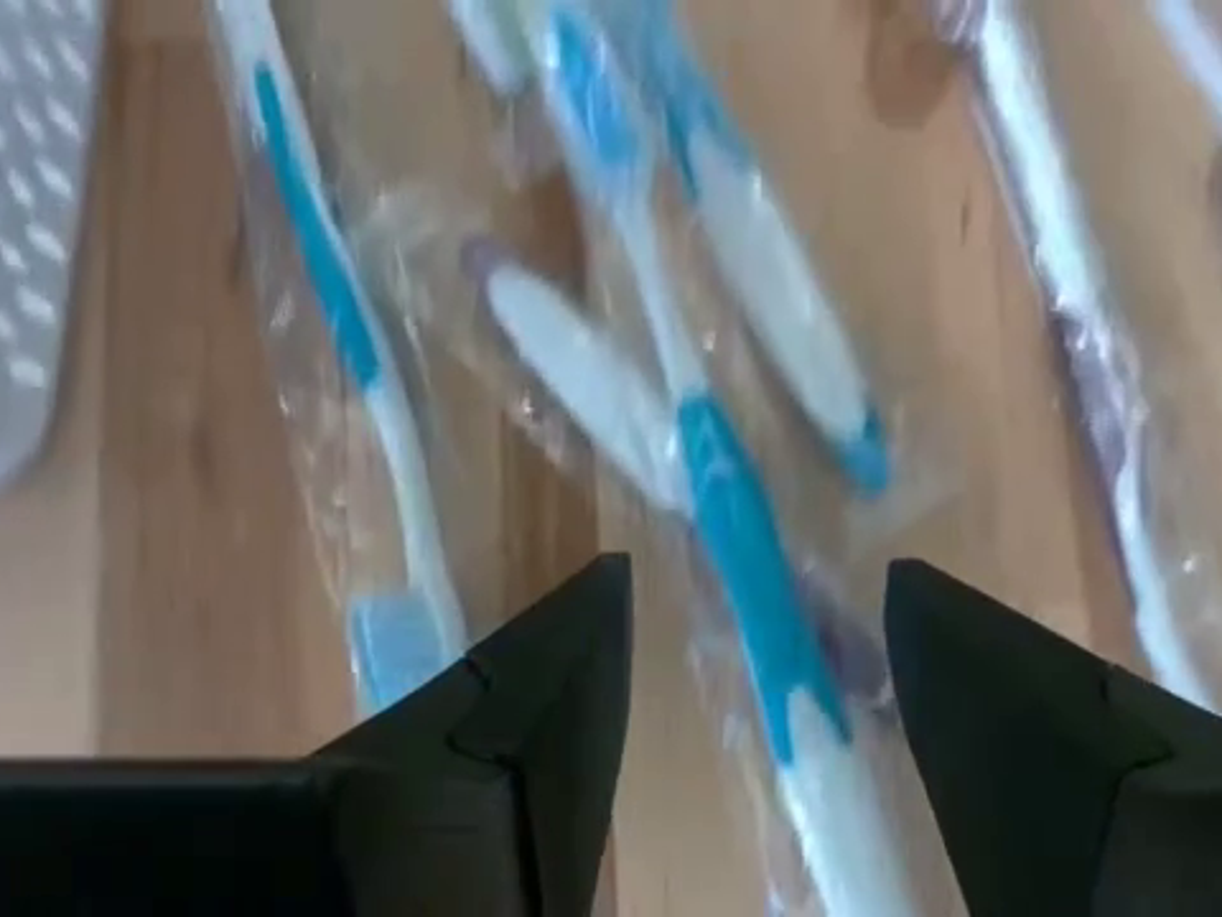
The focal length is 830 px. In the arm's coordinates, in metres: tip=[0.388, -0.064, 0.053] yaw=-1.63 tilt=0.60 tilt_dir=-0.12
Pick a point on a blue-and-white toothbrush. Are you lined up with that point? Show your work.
Blue-and-white toothbrush: pixel (721, 520)
Spot straight below the gripper: (742, 623)
Error right in the picture ≈ -0.003 m
Error up in the picture ≈ 0.017 m
Picture right, in the arm's axes = (cos(yaw), sin(yaw)) = (cos(-1.63), sin(-1.63)) = (-0.059, -0.998)
Picture up, in the arm's axes = (-sin(yaw), cos(yaw)) = (0.998, -0.059)
Move = error right × picture right + error up × picture up = -0.003 × (-0.059, -0.998) + 0.017 × (0.998, -0.059) = (0.017, 0.002) m
Target = tip + move = (0.388, -0.064) + (0.017, 0.002) = (0.405, -0.062) m
Distance to move = √(0.017² + 0.002²) = 0.017 m
Lined up (within 0.02 m)? 0.017 < 0.02, so yes
